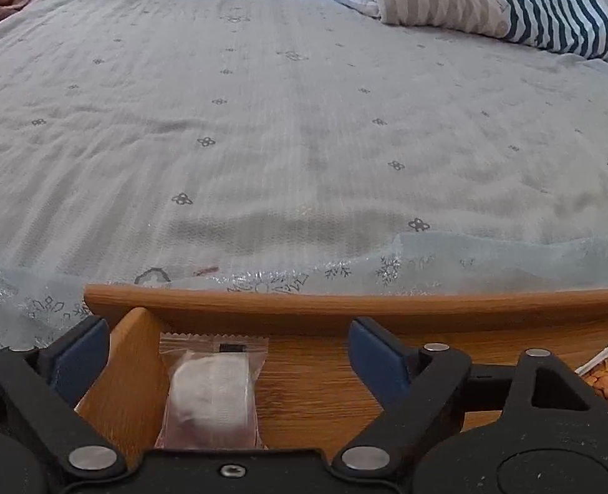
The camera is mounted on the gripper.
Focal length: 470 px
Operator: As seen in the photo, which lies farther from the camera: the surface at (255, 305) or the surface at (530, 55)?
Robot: The surface at (530, 55) lies farther out.
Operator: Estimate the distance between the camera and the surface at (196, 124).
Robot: Estimated at 14.7 inches.
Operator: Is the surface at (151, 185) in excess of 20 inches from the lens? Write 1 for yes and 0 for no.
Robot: 0
